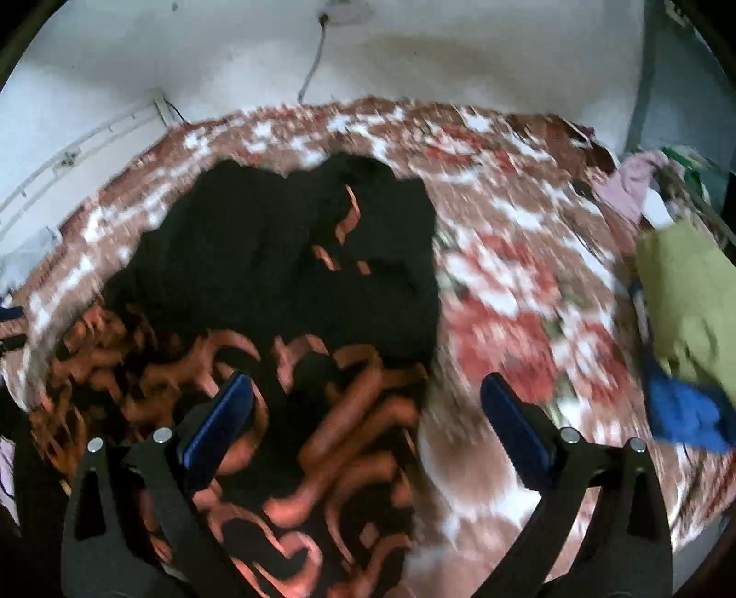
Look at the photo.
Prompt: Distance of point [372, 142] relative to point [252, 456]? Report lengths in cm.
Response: ~76.7 centimetres.

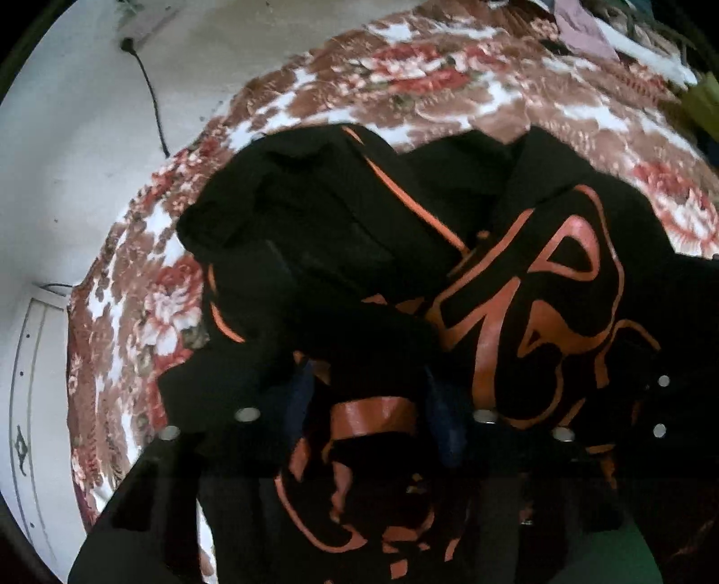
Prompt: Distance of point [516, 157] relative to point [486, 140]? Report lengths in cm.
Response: ~3.4 centimetres.

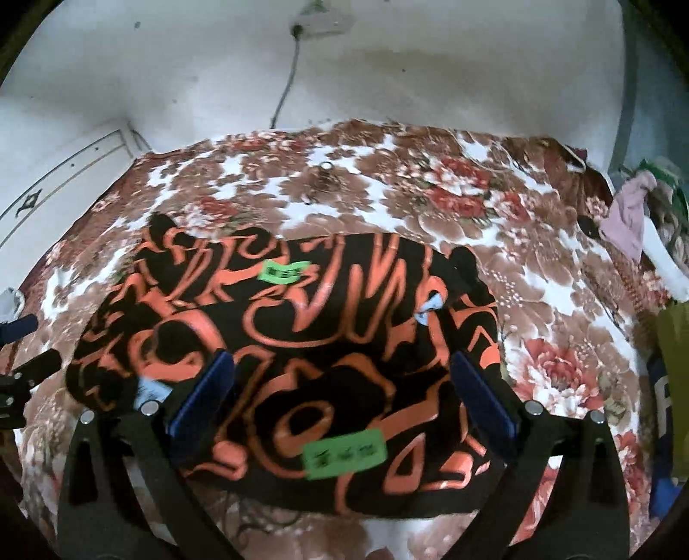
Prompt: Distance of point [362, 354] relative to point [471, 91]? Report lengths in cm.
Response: ~86.7 centimetres.

